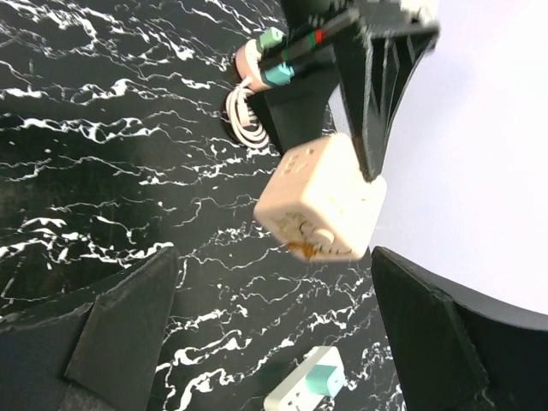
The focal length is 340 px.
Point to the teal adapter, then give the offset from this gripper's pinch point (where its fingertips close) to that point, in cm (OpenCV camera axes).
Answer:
(324, 383), offset (6.8, 22.6, 32.0)

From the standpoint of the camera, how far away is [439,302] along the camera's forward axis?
85 millimetres

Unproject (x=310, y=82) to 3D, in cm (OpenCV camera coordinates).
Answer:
(2.6, -9.9, 26.0)

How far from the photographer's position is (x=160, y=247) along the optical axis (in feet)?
1.356

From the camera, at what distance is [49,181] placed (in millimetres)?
342

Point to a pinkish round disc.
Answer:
(248, 60)

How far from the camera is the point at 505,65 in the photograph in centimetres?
59.1

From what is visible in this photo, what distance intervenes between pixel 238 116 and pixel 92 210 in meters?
0.281

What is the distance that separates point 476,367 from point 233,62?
2.036ft

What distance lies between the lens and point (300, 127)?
0.827 ft

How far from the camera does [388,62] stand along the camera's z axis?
207 millimetres

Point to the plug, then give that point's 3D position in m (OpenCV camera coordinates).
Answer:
[321, 210], at (0.023, 0.001, 0.178)

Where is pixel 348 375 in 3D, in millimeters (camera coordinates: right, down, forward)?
(131, 308, 618)

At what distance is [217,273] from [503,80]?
59.9 cm

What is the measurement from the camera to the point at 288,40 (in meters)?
0.208

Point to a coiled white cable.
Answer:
[244,120]

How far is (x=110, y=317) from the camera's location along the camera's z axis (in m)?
0.089

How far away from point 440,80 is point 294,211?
62.7cm

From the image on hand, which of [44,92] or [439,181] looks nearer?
[44,92]

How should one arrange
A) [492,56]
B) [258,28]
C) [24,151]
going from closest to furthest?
1. [24,151]
2. [492,56]
3. [258,28]

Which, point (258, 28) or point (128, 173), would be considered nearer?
point (128, 173)
